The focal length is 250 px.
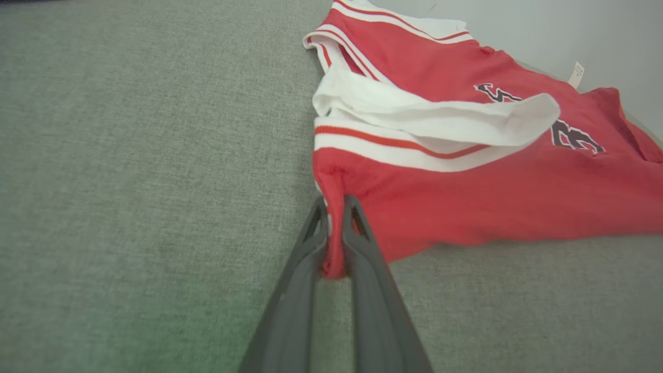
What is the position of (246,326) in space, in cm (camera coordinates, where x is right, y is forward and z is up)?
(-3.0, 9.0, -5.3)

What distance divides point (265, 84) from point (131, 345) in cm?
13.4

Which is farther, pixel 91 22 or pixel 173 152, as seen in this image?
pixel 91 22

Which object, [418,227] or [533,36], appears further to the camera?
[533,36]

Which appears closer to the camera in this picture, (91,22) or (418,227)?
(418,227)

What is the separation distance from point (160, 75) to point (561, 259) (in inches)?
9.81

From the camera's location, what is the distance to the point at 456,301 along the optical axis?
11.2 cm

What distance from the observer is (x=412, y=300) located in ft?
0.353

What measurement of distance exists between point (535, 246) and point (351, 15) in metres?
0.208

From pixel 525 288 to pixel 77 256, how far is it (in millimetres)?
195

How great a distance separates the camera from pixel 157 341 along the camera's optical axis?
8.2cm

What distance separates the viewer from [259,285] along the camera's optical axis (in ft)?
0.318

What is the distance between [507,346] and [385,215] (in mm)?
79

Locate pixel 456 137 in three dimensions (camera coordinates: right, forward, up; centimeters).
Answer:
(7.3, 14.4, 2.5)

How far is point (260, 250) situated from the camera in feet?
0.339

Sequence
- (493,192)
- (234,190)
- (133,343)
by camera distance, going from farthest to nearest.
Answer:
(493,192) → (234,190) → (133,343)

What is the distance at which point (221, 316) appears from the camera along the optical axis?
8.9cm

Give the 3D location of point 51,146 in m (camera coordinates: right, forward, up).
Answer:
(-0.120, 0.103, 0.015)

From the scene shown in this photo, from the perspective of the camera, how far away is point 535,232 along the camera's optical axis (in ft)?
0.458

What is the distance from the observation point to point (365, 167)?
12.1 cm

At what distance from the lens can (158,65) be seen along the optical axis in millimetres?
140

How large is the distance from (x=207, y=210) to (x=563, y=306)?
182 mm

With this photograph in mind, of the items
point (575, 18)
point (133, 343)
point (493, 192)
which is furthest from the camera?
point (575, 18)
